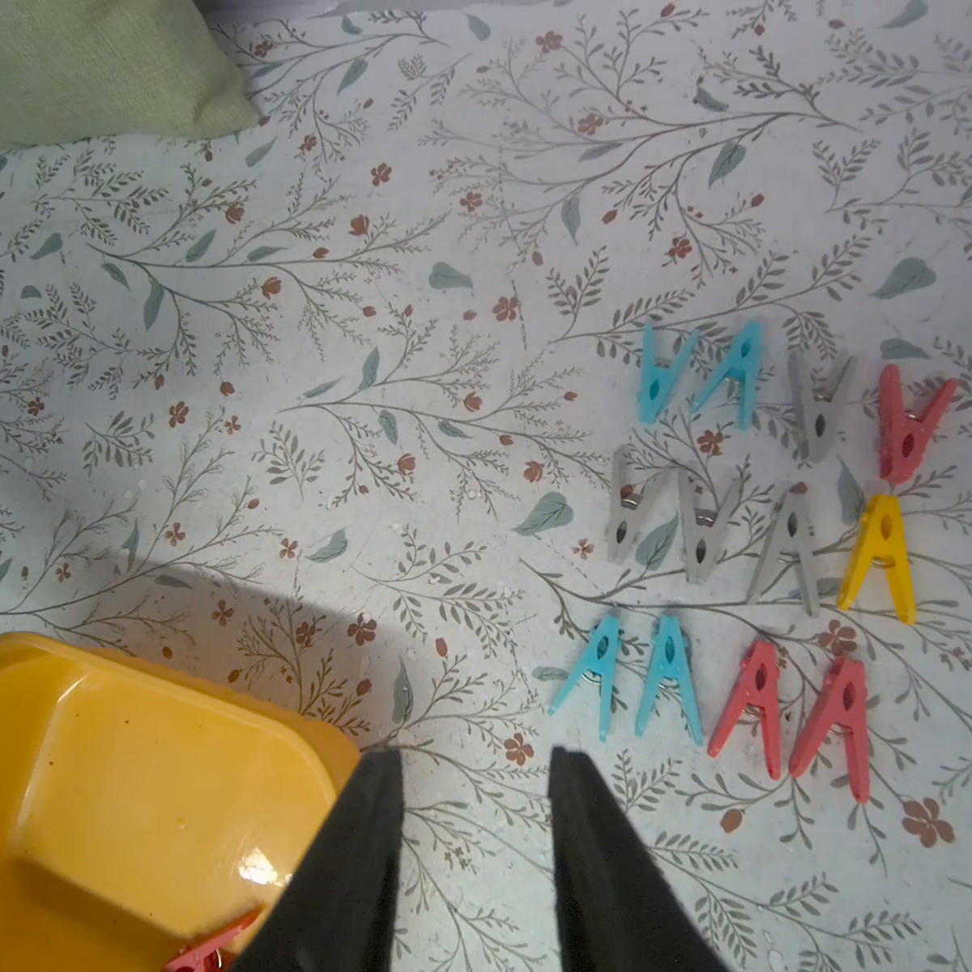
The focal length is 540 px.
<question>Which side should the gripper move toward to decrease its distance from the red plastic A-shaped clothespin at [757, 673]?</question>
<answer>Right.</answer>
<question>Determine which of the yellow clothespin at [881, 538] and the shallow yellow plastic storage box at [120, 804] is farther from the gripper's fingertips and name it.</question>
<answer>The shallow yellow plastic storage box.</answer>
